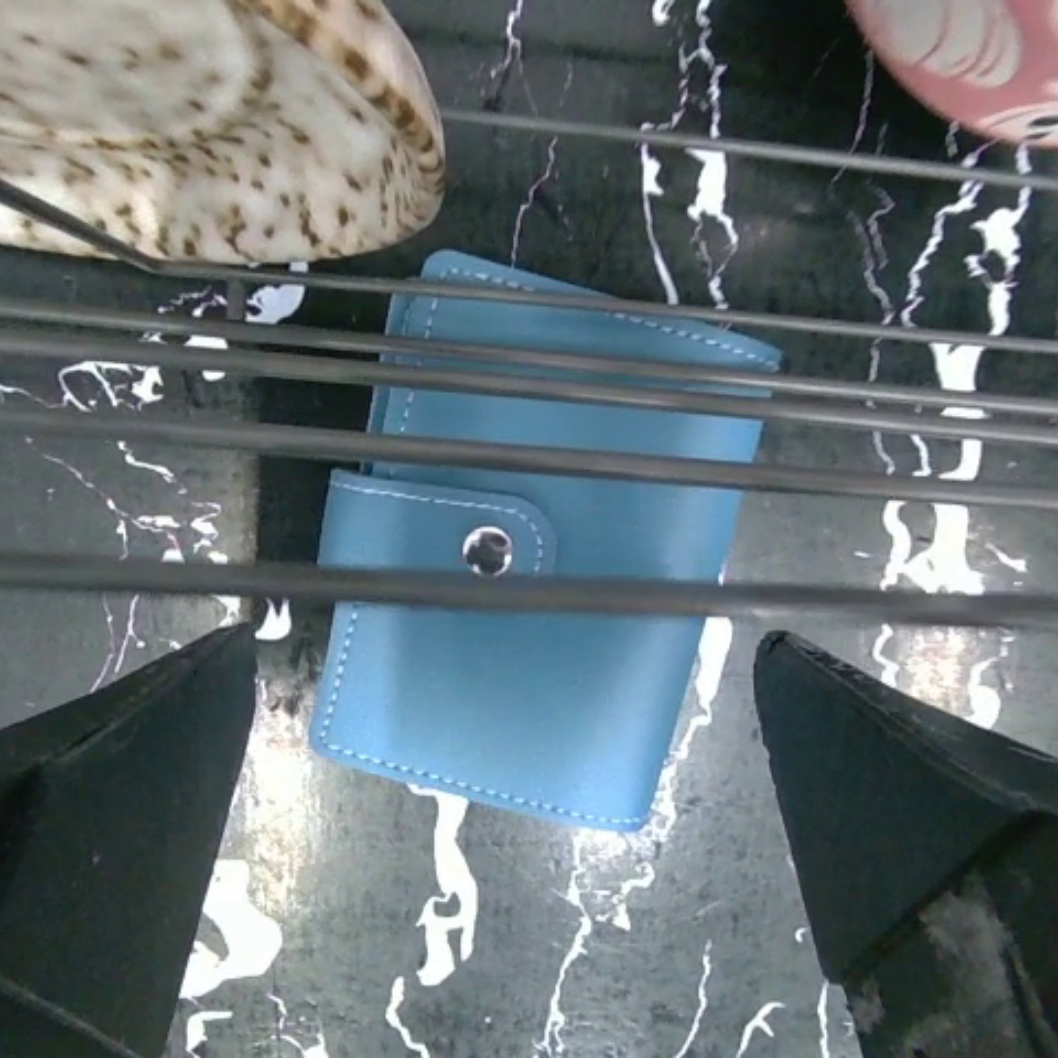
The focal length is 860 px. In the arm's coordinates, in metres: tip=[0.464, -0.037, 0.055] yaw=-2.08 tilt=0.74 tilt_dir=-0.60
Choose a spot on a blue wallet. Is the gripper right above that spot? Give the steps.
Blue wallet: at (538, 715)
Going straight down, the gripper lands at: (496, 621)
Gap right in the image ≈ 0.008 m
Gap up in the image ≈ -0.019 m
Image right, in the arm's axes = (cos(yaw), sin(yaw)) = (cos(-2.08), sin(-2.08)) = (-0.487, -0.873)
Image up, in the arm's axes = (-sin(yaw), cos(yaw)) = (0.873, -0.487)
Move = gap right × image right + gap up × image up = 0.008 × (-0.487, -0.873) + (-0.019) × (0.873, -0.487) = (-0.020, 0.002) m
New position = tip + move = (0.464, -0.037) + (-0.020, 0.002) = (0.444, -0.035) m
Length of the move = √((-0.020)² + 0.002²) = 0.02010 m
Lined up (within 0.02 m)? 0.02010 ≥ 0.02, so no
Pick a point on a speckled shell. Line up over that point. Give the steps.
Speckled shell: at (214, 131)
Going straight down, the gripper lands at: (496, 621)
Gap right in the image ≈ -0.045 m
Gap up in the image ≈ 0.083 m
Image right, in the arm's axes = (cos(yaw), sin(yaw)) = (cos(-2.08), sin(-2.08)) = (-0.487, -0.873)
Image up, in the arm's axes = (-sin(yaw), cos(yaw)) = (0.873, -0.487)
Move = gap right × image right + gap up × image up = -0.045 × (-0.487, -0.873) + 0.083 × (0.873, -0.487) = (0.094, -0.001) m
New position = tip + move = (0.464, -0.037) + (0.094, -0.001) = (0.558, -0.038) m
Length of the move = √(0.094² + (-0.001)²) = 0.094 m
Lined up before moving (within 0.02 m)? 0.094 ≥ 0.02, so no
